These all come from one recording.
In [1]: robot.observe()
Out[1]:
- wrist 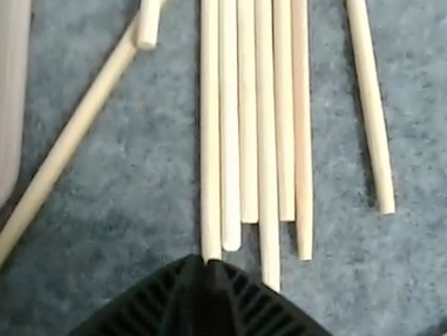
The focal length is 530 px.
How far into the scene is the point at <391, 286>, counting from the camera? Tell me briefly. Approximately 149mm.
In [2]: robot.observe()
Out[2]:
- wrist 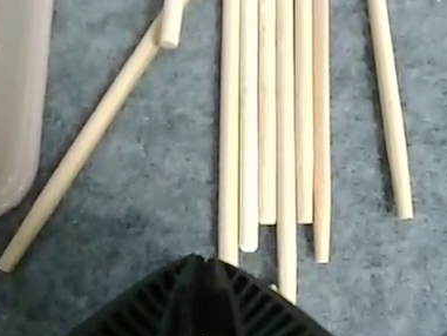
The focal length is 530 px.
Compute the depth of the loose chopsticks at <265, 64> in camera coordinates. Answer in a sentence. It's about 157mm away.
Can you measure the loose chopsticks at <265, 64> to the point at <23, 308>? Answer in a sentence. I'd say 97mm.
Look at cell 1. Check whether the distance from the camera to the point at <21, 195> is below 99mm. No.
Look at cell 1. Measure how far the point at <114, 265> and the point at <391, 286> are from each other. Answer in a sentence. It's about 78mm.
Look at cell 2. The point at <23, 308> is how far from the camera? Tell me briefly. Roughly 146mm.
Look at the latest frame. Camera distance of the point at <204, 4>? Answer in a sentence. I'd estimate 166mm.
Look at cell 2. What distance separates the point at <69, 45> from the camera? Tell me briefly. Estimated at 162mm.
